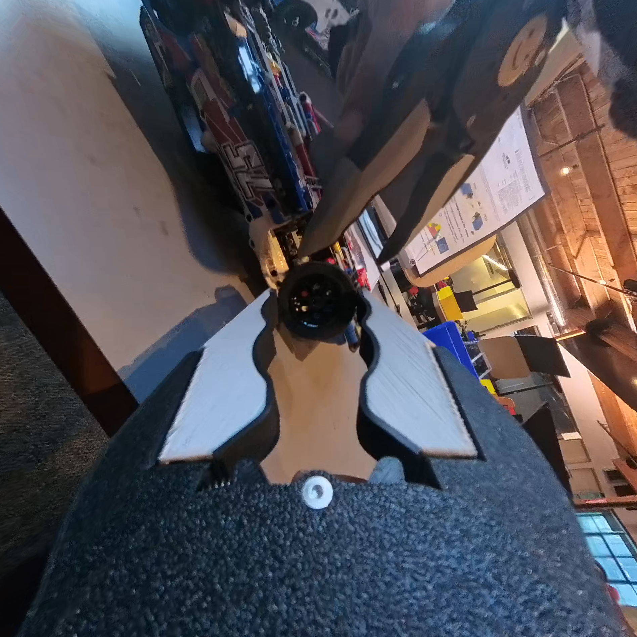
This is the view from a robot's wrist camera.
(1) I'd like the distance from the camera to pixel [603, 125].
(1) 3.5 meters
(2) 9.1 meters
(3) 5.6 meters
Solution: 1
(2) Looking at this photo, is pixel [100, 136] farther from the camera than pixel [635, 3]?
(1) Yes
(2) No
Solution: 1
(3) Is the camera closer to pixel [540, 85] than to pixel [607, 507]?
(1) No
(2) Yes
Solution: 2
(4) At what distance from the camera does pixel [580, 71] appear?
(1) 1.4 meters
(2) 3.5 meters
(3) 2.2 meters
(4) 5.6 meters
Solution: 2
